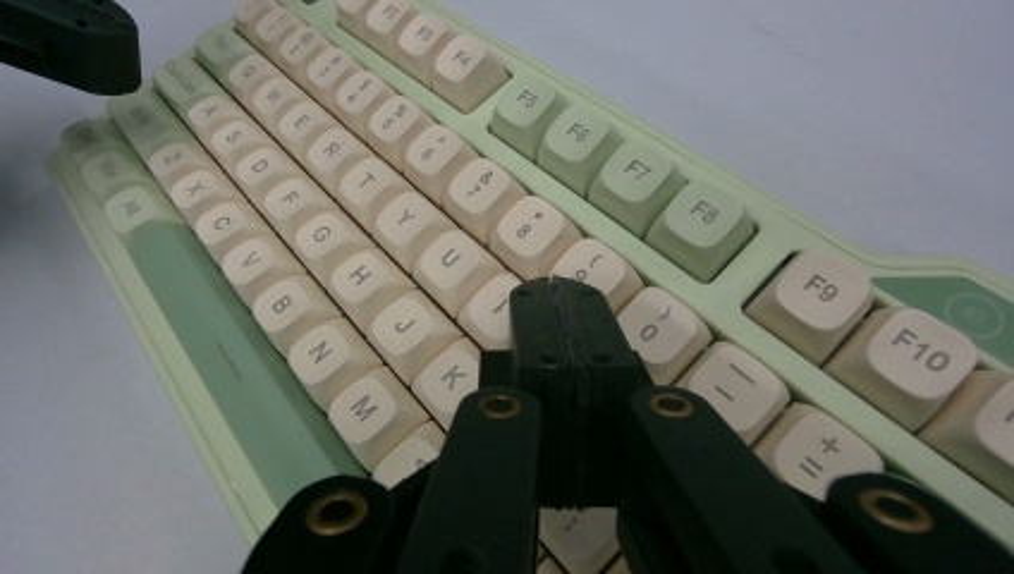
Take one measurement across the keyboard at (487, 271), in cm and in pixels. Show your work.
Physical size: about 23.2 cm
Opposite edges: (105, 268), (999, 276)
Size in pixels = sqrt((999 - 105)^2 + (276 - 268)^2) = 894 px
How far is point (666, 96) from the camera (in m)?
0.180
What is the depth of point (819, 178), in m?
0.155
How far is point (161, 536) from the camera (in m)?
0.137
